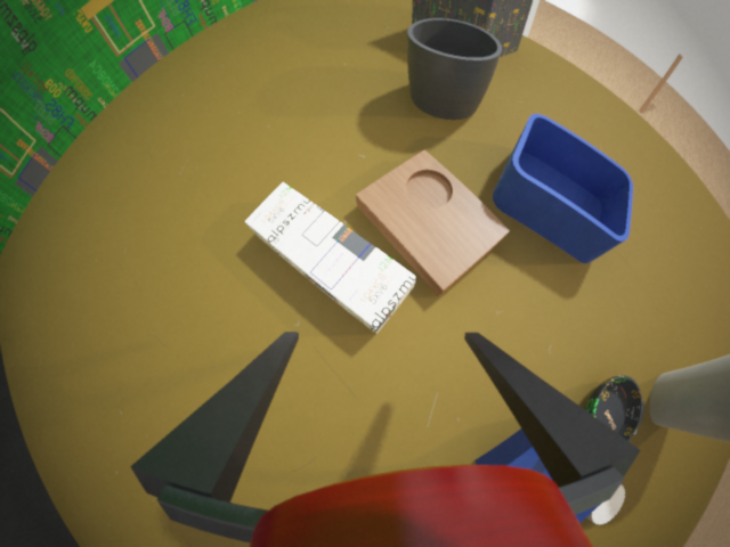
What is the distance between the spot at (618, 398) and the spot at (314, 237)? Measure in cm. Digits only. 29.1
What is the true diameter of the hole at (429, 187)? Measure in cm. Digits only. 3.8
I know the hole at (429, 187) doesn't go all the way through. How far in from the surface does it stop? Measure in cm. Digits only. 0.6
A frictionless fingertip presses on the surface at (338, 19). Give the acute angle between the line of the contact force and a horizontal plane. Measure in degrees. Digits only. 90
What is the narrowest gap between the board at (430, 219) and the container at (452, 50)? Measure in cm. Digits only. 6.4
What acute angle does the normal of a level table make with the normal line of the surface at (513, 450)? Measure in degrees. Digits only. 90
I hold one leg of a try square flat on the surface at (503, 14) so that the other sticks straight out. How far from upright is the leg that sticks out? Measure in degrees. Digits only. 90
